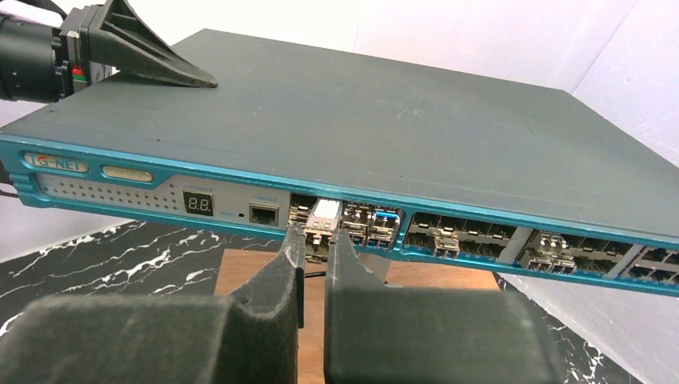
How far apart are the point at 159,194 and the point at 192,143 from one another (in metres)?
0.032

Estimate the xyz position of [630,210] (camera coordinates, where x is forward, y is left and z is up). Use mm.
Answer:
(205, -173, -9)

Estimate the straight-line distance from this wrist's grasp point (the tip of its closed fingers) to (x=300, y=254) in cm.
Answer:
3.9

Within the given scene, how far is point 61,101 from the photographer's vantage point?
0.205 meters

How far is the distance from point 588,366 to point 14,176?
0.658m

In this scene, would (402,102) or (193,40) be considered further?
(193,40)

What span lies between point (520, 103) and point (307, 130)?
237 millimetres

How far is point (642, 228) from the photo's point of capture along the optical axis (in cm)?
19.0

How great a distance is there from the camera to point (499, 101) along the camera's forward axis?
0.337 meters

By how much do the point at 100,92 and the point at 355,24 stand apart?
570mm

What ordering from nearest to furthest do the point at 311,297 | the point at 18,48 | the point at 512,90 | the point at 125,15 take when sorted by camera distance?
the point at 311,297 < the point at 18,48 < the point at 125,15 < the point at 512,90

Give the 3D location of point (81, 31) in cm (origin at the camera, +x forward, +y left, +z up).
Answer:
(22.1, 16.6, 10.5)

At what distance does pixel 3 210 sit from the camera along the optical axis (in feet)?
1.490

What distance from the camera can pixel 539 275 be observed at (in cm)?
20.4

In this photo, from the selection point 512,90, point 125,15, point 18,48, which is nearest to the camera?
point 18,48

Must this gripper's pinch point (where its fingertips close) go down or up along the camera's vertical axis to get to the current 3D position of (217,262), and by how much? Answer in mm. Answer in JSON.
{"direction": "down", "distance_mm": 81}

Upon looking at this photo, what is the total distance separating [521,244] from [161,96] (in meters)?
0.245

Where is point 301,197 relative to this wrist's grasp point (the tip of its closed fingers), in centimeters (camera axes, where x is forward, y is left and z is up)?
(3.5, 1.3, 1.7)

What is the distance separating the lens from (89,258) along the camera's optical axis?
1.563 feet

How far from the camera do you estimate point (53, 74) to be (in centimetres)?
24.1

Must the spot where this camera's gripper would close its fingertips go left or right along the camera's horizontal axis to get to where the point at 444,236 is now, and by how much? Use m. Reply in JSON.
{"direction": "right", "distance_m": 0.066}

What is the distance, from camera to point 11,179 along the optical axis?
7.05 inches

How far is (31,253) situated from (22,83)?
34.2cm

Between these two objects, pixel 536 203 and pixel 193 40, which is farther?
pixel 193 40

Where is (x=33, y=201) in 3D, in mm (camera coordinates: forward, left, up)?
(187, 167, -3)

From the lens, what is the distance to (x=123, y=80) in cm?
24.3
